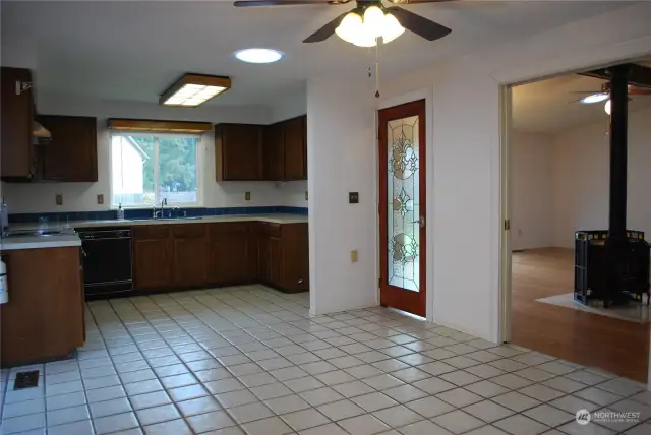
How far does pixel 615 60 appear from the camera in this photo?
2926 mm

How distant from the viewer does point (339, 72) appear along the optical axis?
4.46m

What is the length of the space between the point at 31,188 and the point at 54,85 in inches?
52.2

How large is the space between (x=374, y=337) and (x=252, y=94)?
3079 millimetres

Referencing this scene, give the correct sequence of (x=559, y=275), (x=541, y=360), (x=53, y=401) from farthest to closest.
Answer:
1. (x=559, y=275)
2. (x=541, y=360)
3. (x=53, y=401)

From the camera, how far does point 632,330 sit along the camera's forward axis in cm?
411

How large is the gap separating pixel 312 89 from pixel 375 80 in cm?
64

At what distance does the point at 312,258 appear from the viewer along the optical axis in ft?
15.4

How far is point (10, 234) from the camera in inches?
163

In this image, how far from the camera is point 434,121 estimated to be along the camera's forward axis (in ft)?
13.9

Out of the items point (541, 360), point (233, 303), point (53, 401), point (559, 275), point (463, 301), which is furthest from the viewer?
point (559, 275)

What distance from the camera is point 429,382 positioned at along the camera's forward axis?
118 inches

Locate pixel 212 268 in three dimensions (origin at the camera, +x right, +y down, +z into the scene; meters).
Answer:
(-1.37, 0.62, 5.98)

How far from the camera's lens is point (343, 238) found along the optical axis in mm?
4805

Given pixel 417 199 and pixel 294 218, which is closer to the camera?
pixel 417 199

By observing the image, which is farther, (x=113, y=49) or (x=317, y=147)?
(x=317, y=147)

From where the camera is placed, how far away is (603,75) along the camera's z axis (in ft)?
16.7

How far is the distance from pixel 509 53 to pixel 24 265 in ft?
12.1

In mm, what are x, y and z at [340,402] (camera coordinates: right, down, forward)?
(82, 1028, 2742)

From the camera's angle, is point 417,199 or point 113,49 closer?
point 113,49

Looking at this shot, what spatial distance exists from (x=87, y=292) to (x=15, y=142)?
2.37m

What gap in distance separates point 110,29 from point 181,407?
7.68 ft

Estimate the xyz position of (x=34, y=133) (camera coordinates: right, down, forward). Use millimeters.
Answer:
(-2256, -650, 3832)
